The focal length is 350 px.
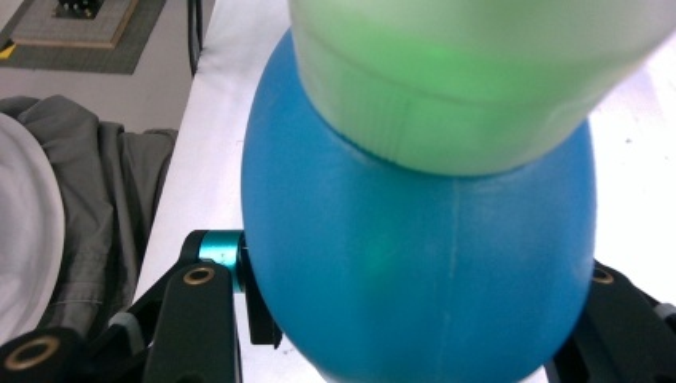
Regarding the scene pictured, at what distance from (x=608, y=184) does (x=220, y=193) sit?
331 mm

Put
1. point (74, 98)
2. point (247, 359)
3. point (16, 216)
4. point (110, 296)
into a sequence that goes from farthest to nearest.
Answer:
point (74, 98), point (110, 296), point (16, 216), point (247, 359)

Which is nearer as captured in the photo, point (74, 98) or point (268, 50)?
point (268, 50)

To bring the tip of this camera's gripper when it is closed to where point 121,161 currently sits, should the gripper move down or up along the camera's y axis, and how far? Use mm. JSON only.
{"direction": "up", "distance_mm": 36}

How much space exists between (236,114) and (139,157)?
120mm

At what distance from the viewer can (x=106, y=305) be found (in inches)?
11.67

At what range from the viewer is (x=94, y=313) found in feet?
0.943

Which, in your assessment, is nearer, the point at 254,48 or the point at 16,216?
the point at 16,216

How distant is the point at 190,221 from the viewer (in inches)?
11.50

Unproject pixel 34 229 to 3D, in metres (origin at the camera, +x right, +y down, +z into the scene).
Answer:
(-0.244, 0.031, 0.277)

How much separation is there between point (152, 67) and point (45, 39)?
488 millimetres

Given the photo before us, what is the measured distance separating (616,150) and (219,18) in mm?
427

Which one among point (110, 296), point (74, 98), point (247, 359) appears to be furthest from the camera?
point (74, 98)

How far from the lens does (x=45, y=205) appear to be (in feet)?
0.960

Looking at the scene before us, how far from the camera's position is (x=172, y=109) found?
121.7 centimetres

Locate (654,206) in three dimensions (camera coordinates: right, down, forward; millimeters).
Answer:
(258, 13, 281)

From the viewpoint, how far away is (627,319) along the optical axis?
2.39 inches

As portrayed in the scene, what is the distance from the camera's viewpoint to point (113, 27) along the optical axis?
1371 mm

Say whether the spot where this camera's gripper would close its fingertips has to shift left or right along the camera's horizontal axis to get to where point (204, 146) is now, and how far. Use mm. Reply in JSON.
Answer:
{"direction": "left", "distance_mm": 133}

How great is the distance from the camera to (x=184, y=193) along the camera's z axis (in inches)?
11.94

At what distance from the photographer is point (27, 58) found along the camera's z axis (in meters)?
1.365

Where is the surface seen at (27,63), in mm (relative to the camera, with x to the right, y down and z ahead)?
(-1217, -502, 1354)

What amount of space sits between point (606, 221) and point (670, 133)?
4.60 inches

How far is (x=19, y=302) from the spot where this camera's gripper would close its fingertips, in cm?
28.9

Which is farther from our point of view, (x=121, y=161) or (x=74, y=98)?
(x=74, y=98)

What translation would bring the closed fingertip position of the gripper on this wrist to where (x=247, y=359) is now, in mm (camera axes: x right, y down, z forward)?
(-72, 113, 132)
